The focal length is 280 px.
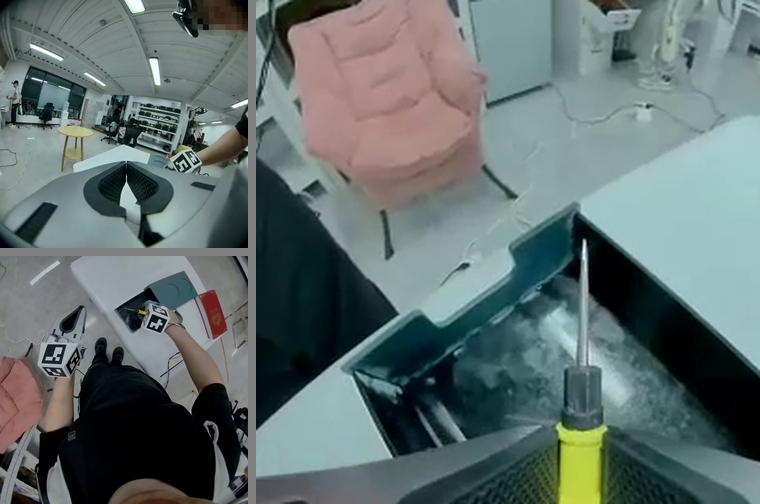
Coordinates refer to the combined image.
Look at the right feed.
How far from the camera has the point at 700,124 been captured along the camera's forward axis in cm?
156.3

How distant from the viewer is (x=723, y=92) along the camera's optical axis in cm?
184.3

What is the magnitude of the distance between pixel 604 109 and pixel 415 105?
47.91 inches

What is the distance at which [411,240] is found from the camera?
4.368 ft

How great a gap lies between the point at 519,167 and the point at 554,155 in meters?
0.194

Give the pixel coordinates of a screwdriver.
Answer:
(574, 502)

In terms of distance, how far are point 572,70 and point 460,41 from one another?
1.466 m

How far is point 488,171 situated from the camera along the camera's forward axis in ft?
4.012

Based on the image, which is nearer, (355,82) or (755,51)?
(355,82)

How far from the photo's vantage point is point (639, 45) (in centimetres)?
215.8

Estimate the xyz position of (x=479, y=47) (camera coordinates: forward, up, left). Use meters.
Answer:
(1.636, 1.263, 0.230)

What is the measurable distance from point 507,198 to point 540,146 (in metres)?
0.439

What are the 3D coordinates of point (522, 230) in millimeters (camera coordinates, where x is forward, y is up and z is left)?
(1237, 93, -59)

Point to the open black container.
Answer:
(740, 364)

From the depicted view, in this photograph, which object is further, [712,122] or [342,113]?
[712,122]

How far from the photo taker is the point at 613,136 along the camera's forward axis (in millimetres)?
1542

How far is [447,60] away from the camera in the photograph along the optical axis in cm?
96.9

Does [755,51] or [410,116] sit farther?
[755,51]

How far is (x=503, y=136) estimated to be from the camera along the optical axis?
5.524 feet
